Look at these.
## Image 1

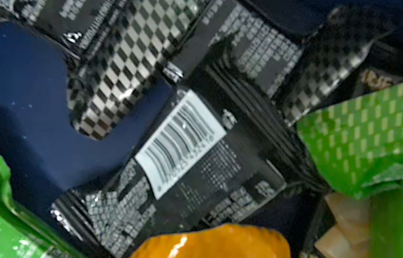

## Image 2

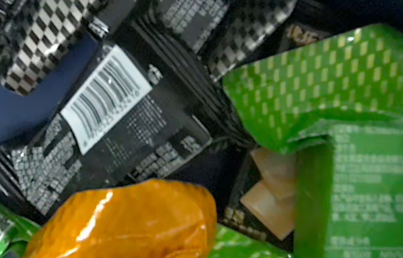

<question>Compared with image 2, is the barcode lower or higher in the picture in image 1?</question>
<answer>Lower.</answer>
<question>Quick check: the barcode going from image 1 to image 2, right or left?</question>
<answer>Left.</answer>
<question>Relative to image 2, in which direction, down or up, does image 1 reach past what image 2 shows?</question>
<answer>Up.</answer>
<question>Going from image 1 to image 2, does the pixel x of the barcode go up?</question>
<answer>No.</answer>
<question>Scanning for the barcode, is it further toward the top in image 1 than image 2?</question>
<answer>No.</answer>
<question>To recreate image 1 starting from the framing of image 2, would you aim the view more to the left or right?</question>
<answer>Left.</answer>
